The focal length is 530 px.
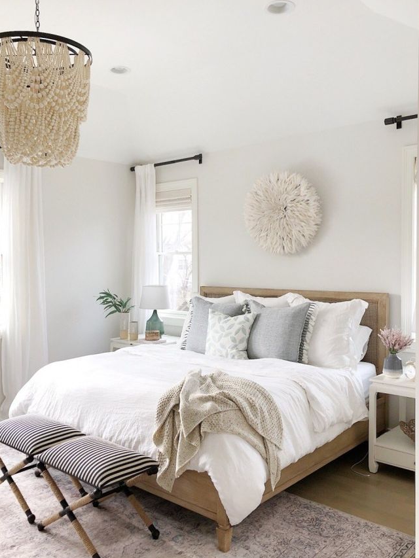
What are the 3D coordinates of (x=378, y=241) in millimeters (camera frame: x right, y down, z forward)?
(1273, -285, 4023)

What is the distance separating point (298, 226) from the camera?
14.3ft

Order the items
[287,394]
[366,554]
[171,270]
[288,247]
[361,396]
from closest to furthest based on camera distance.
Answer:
[366,554] < [287,394] < [361,396] < [288,247] < [171,270]

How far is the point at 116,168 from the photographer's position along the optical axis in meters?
5.68

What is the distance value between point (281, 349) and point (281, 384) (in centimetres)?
63

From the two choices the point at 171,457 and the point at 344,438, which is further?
the point at 344,438

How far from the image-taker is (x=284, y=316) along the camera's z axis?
3.85 meters

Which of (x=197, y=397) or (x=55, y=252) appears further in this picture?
(x=55, y=252)

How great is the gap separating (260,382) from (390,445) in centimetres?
105

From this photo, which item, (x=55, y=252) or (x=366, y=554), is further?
(x=55, y=252)

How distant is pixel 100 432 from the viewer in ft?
9.89

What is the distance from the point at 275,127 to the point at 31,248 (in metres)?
2.40

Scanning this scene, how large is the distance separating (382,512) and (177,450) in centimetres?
125

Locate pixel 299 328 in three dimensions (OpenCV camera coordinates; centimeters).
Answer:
(64, 35, 380)

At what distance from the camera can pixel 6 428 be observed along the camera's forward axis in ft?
9.84

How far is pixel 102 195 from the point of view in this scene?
5540 mm

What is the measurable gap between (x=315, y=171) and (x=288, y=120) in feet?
1.59

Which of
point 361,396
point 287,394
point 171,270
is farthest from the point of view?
point 171,270

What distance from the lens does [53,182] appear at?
199 inches

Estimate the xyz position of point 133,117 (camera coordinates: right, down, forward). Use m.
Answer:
(-0.73, -1.56, 5.13)

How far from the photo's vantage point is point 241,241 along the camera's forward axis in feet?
16.1

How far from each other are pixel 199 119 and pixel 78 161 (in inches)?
52.9

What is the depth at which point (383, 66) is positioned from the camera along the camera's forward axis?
363cm
